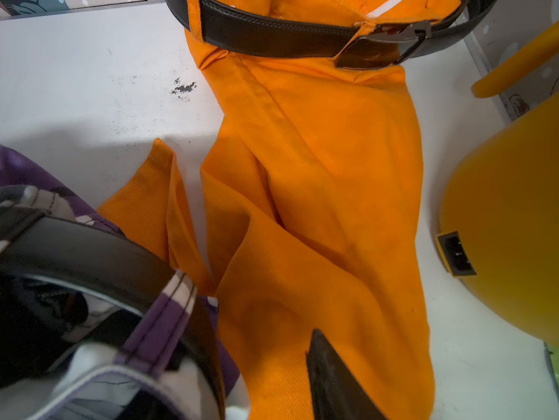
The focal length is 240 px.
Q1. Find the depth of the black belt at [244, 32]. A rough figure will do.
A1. 196 mm.

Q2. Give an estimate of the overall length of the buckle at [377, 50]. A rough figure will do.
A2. 88 mm.

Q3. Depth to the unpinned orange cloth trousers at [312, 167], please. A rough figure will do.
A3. 180 mm.

